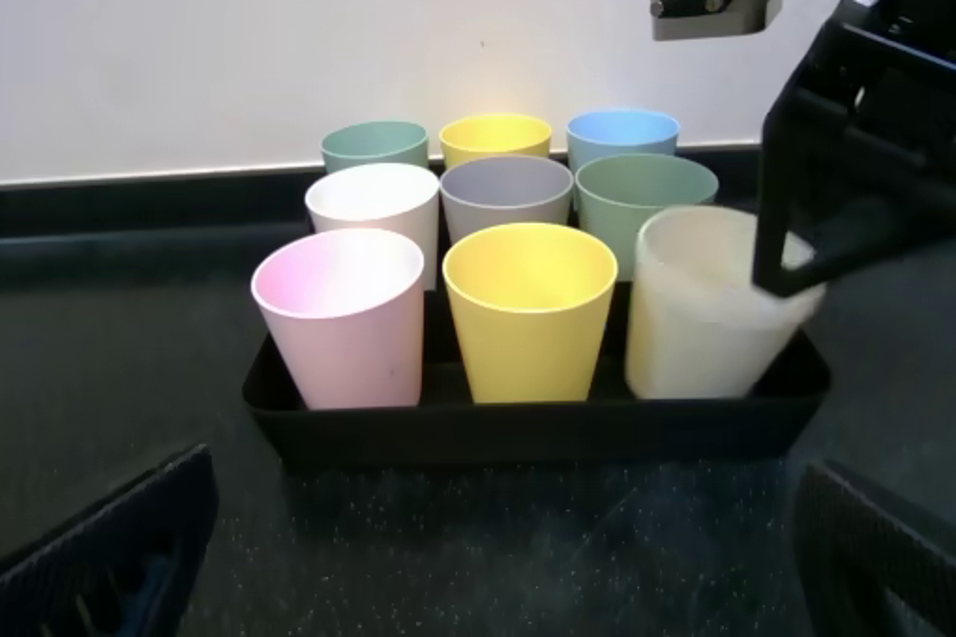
Q1. If a scanner read the photo column by column starting from the right, which would it reach first: the pale pink cup at (336,283) or the yellow cup at (531,270)?
A) the yellow cup B) the pale pink cup
A1. A)

Q2. Drawing a vertical line through the yellow cup at (531,270), how many of the pale pink cup at (336,283) and the yellow cup at (531,270) lie strictly to its right in the picture: none or one?
A) none B) one
A2. A)

